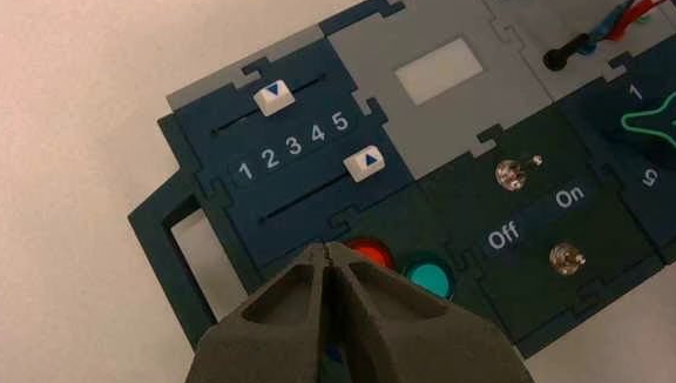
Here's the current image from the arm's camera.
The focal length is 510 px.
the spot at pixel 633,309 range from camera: 379 millimetres
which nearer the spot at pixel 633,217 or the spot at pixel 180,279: The spot at pixel 180,279
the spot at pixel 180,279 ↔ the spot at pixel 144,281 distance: 89 millimetres
